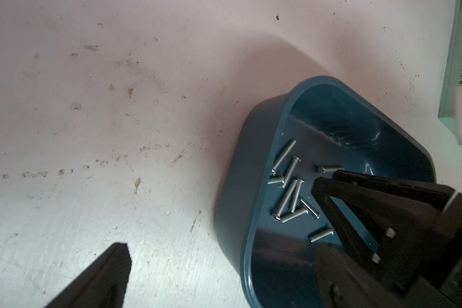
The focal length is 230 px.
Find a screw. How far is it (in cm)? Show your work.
Position in the image: (277, 212)
Edge pixels: (274, 218), (296, 183)
Size in pixels = √((296 - 274)² + (218 - 183)²) = 41 px
Physical size ≈ 4.0 cm
Distance = focal length × physical size / size in pixels = 230 × 4.0 / 41 = 22.4 cm
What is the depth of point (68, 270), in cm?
14.6
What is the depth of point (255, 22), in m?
0.214
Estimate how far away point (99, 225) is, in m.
0.154
